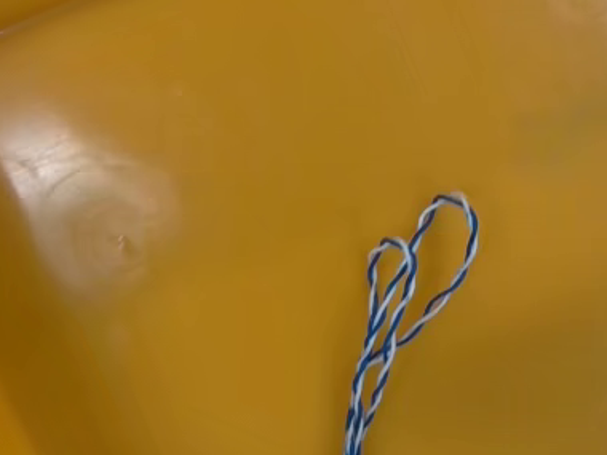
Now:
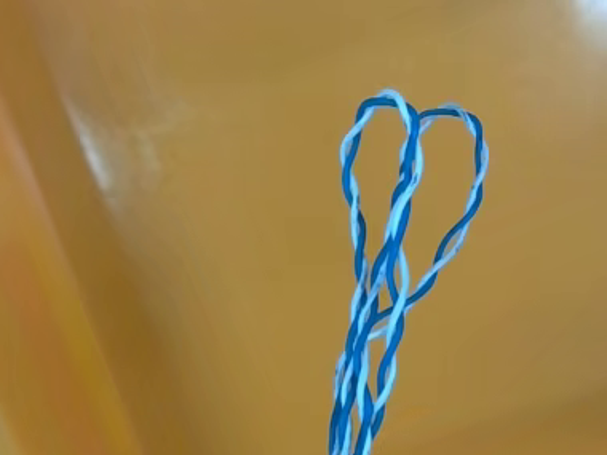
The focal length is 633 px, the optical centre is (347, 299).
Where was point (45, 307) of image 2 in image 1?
out of view
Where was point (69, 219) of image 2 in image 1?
[39, 424]
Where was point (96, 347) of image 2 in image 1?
out of view
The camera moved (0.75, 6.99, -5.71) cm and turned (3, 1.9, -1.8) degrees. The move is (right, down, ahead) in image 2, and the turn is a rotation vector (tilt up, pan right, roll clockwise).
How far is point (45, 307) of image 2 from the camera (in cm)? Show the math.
In image 1: out of view, so can't triangulate
Depth by eye ≈ 21.0 cm
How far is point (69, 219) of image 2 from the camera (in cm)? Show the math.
In image 1: (39, 424)
Lens distortion: small
Corrected for the turn = (39, 424) rotated by (-3, -1.9, 1.8) degrees = (4, 451)
Disparity in y = 451 - 219 = 232 px
Pixels from centre = 451 - 299 = 152 px
Depth = (focal length * move down - pixels from centre * move ahead) / disparity = (633 * 6.99 - 152 * (-5.71)) / 232 = (4424.67 - (-867.92)) / 232 = 5292.59 / 232 = 22.8 cm
